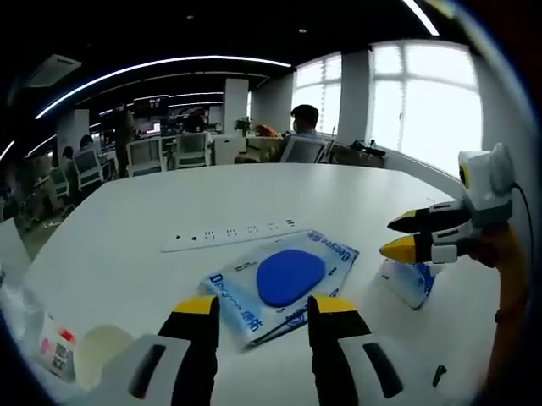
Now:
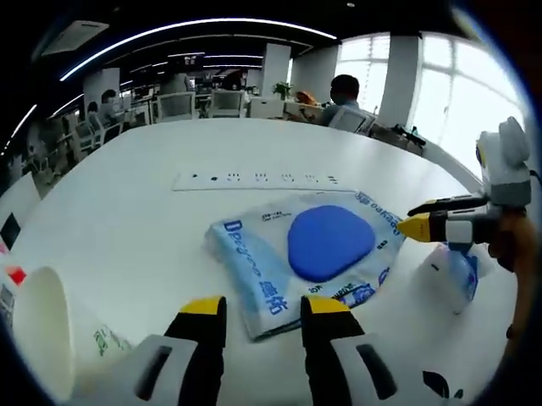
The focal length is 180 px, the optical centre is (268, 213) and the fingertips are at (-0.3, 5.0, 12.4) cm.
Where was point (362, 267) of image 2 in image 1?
[316, 291]
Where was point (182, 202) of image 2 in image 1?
[172, 262]
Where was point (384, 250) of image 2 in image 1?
[334, 275]
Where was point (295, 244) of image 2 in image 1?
[263, 284]
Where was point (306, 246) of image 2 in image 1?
[272, 283]
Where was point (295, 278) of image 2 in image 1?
[266, 306]
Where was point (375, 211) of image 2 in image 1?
[325, 245]
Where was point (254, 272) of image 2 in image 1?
[236, 307]
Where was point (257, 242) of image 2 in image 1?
[235, 287]
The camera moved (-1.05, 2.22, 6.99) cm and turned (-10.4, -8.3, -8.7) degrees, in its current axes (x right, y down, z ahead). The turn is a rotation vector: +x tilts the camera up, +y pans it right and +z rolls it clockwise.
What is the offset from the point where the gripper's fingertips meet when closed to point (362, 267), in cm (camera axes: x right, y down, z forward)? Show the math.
Same point in image 1: (316, 291)
Lens distortion: too large to triangulate
Estimated depth ≈ 15.1 cm
Right of the camera ≈ 9.1 cm
Down from the camera ≈ 5.2 cm
Offset = (right, down, depth) − fingertips = (9.1, 5.2, 15.1) − (-0.3, 5.0, 12.4) = (9.4, 0.2, 2.7) cm
Is that point where the fingertips would close? no
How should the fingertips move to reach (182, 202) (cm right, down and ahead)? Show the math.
Same point in image 1: (172, 262)
Lens distortion: too large to triangulate
Estimated depth ≈ 21.6 cm
Right of the camera ≈ -11.3 cm
Down from the camera ≈ -1.5 cm
Offset = (right, down, depth) − fingertips = (-11.3, -1.5, 21.6) − (-0.3, 5.0, 12.4) = (-11.0, -6.5, 9.2) cm
Is that point where the fingertips would close? no
